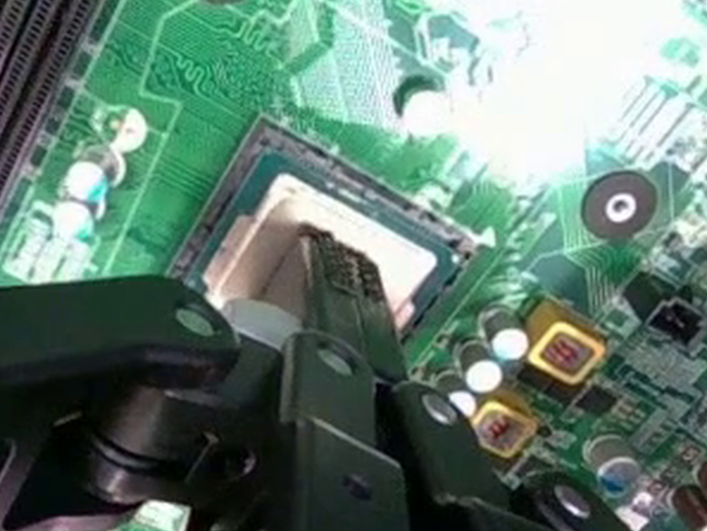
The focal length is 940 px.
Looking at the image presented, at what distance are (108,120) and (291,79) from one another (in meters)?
0.03

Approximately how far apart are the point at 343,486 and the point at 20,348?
34 millimetres

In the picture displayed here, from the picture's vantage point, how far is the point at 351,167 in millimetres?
155

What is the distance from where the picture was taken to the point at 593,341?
16.4 centimetres

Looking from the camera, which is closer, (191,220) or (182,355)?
(182,355)

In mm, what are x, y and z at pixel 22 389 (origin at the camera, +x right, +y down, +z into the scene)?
(-32, 12, 88)

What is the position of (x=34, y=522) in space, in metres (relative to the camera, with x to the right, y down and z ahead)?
(-0.035, 0.028, 0.099)

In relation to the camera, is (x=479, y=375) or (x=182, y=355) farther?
(x=479, y=375)

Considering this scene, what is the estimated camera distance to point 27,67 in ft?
0.47

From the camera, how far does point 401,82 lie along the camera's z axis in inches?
5.92

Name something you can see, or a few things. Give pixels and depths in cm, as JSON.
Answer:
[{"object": "cpu", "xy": [265, 255], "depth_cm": 15.6}]

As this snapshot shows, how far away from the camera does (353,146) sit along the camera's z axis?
0.15 m

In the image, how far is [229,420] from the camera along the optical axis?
108 millimetres

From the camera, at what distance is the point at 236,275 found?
15.6cm

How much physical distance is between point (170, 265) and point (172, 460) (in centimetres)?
5.7

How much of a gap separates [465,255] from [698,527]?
72 millimetres

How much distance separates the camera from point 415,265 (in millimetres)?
158
